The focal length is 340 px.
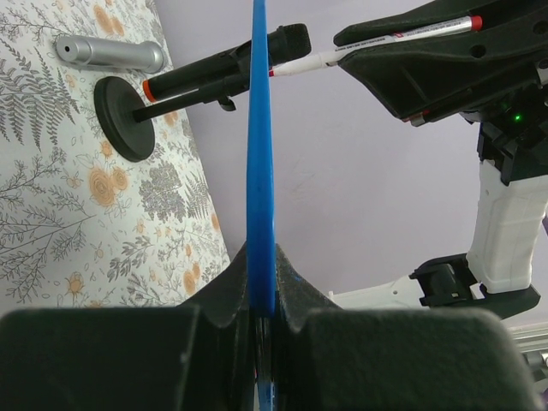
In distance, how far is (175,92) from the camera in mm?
477

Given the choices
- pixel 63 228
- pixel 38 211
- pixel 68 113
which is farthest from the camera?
pixel 68 113

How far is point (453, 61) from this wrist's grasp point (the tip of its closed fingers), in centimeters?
16.3

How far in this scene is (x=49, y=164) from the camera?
1.008 feet

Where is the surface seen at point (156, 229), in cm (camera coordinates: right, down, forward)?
(-15.7, 2.9, 47.4)

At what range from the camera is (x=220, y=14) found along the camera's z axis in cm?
73.3

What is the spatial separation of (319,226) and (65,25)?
0.60m

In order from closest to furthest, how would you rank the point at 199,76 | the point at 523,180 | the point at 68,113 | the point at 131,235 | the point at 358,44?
the point at 358,44
the point at 523,180
the point at 68,113
the point at 131,235
the point at 199,76

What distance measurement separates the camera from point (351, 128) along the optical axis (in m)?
0.74

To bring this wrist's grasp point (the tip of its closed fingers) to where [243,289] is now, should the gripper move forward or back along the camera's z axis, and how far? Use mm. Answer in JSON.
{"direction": "back", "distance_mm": 59}

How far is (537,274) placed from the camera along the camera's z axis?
2.532 ft

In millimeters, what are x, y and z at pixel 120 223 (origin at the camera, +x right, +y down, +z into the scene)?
(-173, 17, 394)

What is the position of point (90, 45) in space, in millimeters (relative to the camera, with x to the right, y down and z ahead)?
(-199, -183, 373)

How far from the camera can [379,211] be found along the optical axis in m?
0.77

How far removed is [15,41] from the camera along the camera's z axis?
30.5 centimetres

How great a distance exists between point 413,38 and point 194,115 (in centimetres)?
62.1

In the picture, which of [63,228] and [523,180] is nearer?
[63,228]

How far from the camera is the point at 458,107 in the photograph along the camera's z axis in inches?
9.32

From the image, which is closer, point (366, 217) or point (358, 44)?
point (358, 44)

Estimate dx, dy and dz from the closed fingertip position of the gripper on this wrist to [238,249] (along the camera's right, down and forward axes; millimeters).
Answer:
(-68, 80, 657)

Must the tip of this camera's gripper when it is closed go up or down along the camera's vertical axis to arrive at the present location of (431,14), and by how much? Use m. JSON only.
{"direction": "up", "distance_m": 0.136}

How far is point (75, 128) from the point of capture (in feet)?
1.17

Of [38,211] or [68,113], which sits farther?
[68,113]

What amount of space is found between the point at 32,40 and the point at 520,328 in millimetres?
1038

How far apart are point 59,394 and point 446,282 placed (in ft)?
1.70

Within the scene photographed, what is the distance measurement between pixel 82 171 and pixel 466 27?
13.99 inches

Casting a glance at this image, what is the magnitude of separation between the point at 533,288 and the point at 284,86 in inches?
22.62
